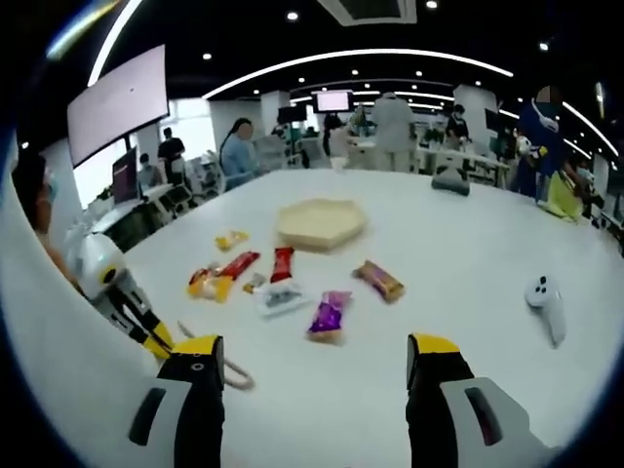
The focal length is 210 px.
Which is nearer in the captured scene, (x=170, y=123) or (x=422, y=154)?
(x=422, y=154)

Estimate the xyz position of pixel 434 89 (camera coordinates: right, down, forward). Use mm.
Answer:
(3524, -4548, 4119)

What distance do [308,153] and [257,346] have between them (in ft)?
7.819

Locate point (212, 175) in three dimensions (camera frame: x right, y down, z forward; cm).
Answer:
(-225.8, -144.9, 391.5)

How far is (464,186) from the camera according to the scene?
2.072 feet

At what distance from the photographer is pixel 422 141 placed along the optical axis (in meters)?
2.539

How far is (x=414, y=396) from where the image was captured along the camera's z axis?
0.062 meters

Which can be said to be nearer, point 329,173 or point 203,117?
point 329,173

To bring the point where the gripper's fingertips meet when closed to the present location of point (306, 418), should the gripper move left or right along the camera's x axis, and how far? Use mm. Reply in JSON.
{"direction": "left", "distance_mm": 20}

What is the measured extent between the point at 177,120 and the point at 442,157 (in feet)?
18.432

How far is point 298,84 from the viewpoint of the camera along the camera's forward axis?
4.831 meters

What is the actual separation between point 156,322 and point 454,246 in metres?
0.538

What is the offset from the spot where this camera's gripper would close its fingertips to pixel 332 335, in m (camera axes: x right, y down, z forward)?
(0.009, 0.057, 0.100)

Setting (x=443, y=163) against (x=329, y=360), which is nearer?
(x=329, y=360)

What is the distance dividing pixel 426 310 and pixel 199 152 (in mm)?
5799

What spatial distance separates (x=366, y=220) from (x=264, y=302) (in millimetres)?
266

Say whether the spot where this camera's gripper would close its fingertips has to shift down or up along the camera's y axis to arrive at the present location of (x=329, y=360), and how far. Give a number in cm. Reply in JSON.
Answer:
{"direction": "down", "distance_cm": 7.6}

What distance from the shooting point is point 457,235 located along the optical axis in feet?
1.315

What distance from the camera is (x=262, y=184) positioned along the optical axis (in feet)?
3.130

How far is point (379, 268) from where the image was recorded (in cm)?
30.9

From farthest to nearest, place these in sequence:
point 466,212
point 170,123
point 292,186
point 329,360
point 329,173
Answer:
1. point 170,123
2. point 329,173
3. point 292,186
4. point 466,212
5. point 329,360

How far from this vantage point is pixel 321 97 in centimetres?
245.1

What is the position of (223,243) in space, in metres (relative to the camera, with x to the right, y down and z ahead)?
(-0.206, 0.004, 0.429)

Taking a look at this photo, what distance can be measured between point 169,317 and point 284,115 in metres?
4.162

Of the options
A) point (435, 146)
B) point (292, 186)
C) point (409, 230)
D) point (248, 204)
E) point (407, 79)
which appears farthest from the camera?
point (407, 79)

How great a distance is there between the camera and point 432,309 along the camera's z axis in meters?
0.242

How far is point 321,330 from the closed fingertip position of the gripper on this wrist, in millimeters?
109
